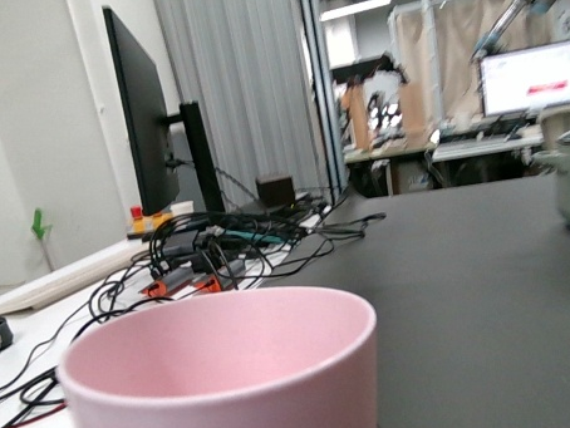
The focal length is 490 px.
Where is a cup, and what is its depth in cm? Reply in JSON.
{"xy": [226, 417], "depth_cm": 9.2}
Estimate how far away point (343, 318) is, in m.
0.132
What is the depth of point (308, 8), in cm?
128.1
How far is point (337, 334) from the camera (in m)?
0.134
